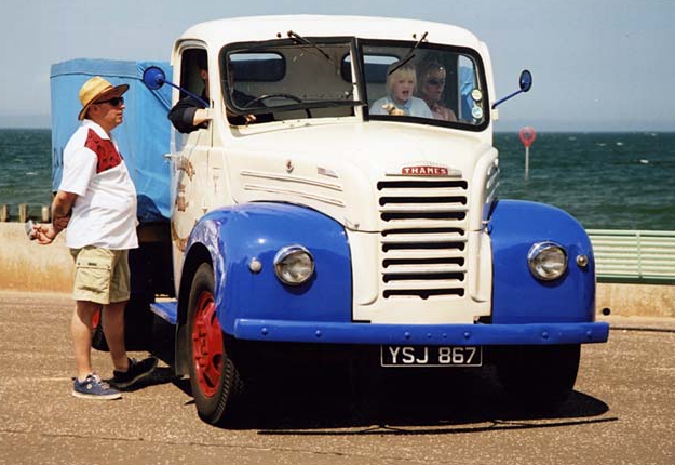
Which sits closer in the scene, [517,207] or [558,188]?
[517,207]

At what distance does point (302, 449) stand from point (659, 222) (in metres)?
48.5

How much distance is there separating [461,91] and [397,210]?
1.91 meters

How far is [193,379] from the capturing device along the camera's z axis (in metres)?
9.19

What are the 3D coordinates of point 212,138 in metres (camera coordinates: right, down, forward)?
(-0.80, -0.59, 9.95)

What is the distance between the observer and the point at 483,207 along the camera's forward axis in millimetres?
8861

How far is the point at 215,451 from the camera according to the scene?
813 centimetres

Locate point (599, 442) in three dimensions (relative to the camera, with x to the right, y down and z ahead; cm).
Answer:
(143, 115, 853)

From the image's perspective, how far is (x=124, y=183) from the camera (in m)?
9.76

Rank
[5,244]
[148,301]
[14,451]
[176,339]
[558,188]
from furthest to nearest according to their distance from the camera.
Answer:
[558,188]
[5,244]
[148,301]
[176,339]
[14,451]

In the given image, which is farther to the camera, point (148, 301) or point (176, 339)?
point (148, 301)

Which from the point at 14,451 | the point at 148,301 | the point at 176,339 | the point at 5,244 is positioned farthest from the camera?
the point at 5,244

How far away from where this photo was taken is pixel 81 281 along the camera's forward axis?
965 centimetres

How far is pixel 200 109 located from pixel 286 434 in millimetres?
2425

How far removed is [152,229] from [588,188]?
64.7 metres

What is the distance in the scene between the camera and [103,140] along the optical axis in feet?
31.8

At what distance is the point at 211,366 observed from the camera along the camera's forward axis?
356 inches

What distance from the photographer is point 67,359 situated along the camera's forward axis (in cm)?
1132

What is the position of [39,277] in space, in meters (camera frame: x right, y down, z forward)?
(-3.28, 0.49, 17.18)

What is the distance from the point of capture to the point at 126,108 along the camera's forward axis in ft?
39.2

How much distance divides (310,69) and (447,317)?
208cm

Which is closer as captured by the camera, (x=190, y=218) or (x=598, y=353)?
(x=190, y=218)

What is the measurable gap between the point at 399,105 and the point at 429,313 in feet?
5.77
